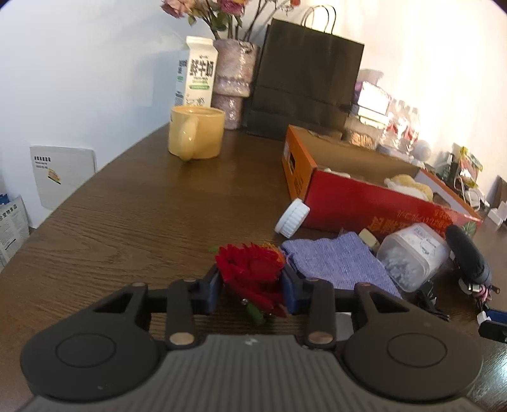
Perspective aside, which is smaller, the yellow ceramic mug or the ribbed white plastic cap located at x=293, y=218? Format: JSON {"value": "ribbed white plastic cap"}
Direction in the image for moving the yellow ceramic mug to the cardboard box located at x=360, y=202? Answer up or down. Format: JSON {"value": "down"}
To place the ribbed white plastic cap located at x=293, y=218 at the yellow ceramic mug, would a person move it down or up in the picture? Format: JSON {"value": "up"}
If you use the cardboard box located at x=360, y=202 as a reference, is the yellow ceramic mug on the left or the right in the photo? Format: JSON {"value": "left"}
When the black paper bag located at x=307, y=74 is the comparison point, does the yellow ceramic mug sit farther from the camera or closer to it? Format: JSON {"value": "closer"}
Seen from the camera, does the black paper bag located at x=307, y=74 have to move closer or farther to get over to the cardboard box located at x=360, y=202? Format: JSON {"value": "closer"}
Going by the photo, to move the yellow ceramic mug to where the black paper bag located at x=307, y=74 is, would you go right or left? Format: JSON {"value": "right"}
